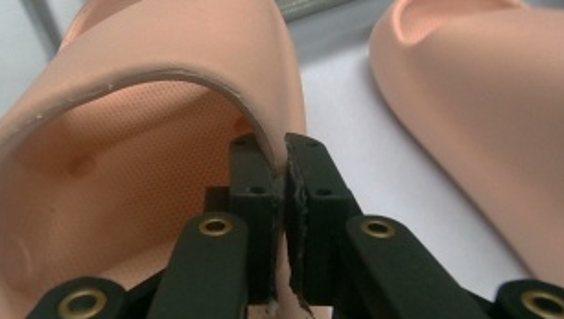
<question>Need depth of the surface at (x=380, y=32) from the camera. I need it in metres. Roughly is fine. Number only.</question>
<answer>0.23</answer>
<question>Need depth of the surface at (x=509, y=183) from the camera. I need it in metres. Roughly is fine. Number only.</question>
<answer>0.18</answer>
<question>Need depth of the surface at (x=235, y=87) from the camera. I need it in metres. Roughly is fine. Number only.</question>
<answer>0.10</answer>
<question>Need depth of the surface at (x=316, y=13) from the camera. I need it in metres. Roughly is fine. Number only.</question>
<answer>0.28</answer>
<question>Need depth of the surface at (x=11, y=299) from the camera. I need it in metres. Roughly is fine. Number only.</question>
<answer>0.10</answer>
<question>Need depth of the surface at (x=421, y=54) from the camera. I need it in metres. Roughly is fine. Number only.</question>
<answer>0.20</answer>
